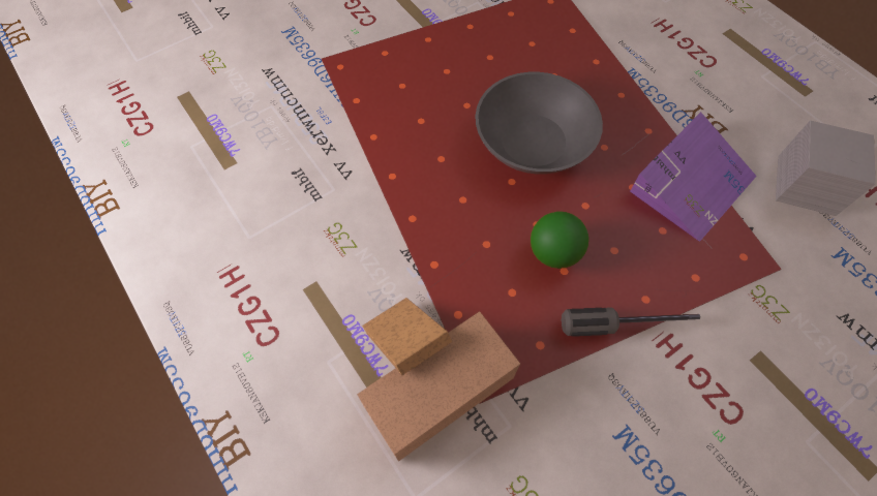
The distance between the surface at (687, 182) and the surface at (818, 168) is 10.6 cm.
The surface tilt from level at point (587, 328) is 51°.
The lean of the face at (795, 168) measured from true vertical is 0°.
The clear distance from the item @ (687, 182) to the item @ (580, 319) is 7.9 cm.
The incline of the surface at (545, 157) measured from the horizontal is 0°.
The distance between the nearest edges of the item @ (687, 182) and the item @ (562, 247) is 7.9 cm.
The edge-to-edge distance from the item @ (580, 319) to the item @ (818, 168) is 16.0 cm.
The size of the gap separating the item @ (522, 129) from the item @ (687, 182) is 4.7 cm.
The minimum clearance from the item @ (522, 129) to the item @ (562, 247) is 4.1 cm.
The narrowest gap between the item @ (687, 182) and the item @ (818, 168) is 2.0 cm.
